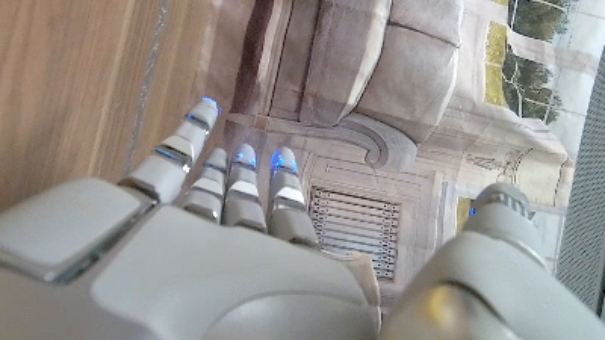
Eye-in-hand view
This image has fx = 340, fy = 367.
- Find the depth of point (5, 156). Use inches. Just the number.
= 5.9
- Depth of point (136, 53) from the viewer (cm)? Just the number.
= 28.2
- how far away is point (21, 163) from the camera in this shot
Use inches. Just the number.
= 6.4
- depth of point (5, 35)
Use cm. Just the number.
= 13.2
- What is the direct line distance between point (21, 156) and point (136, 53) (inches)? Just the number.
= 5.9
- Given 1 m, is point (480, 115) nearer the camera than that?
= yes
